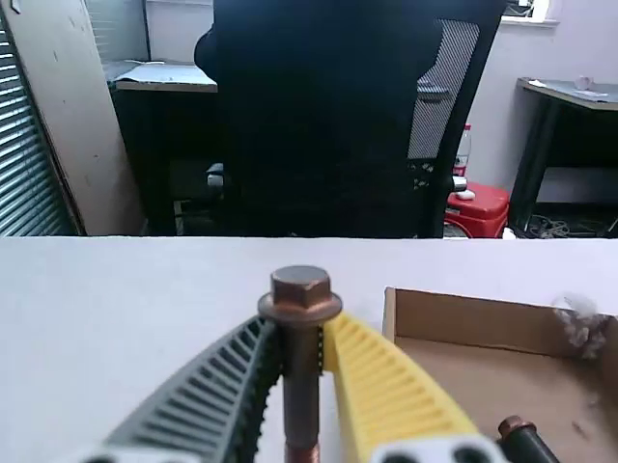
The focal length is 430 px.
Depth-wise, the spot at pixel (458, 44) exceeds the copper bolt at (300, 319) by 57 centimeters.
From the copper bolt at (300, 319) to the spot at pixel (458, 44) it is 70 centimeters.
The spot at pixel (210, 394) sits 9 centimeters from the camera.
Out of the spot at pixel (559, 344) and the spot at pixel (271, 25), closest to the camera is the spot at pixel (559, 344).
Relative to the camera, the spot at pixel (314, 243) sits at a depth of 50 centimeters.
